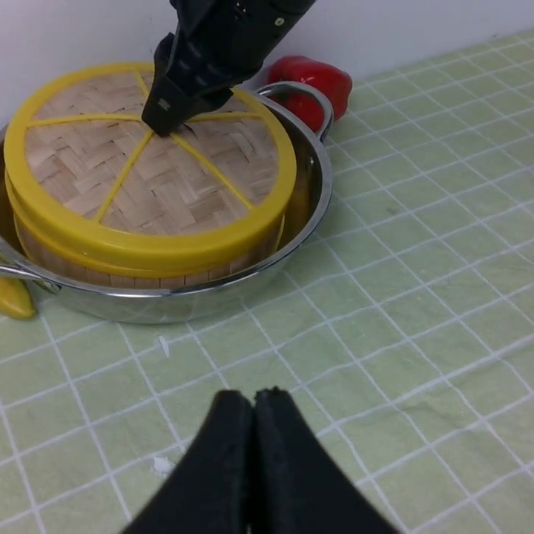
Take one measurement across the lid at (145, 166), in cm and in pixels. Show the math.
Actual size ≈ 21.1 cm
Endpoints: (7, 166), (295, 166)
Size in the image = 295 - 7 = 288 px
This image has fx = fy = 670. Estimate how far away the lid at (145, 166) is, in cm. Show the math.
Depth = focal length · actual size / size in the image = 670 · 21.1 / 288 = 49.1 cm
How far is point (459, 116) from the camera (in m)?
0.743
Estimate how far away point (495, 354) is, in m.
0.497
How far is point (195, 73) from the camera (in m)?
0.404
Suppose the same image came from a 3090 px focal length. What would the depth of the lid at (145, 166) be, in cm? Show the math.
Depth = focal length · actual size / size in the image = 3090 · 21.1 / 288 = 226.4 cm
